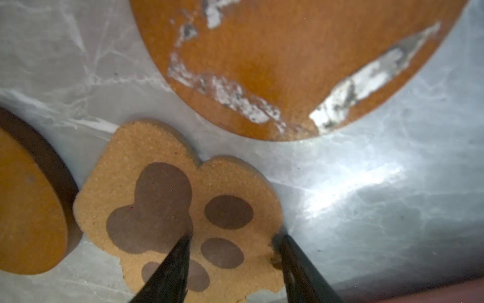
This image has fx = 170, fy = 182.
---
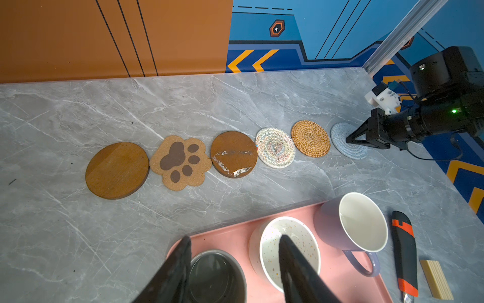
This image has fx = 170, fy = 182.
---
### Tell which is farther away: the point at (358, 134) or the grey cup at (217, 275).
point at (358, 134)

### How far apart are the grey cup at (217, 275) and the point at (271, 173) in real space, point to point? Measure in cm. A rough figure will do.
21

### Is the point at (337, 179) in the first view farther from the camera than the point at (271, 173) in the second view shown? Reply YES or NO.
NO

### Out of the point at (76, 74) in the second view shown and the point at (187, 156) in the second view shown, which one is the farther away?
point at (76, 74) in the second view shown

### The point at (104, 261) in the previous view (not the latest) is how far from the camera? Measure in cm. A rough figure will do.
12

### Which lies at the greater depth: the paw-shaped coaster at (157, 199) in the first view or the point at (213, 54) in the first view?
paw-shaped coaster at (157, 199) in the first view

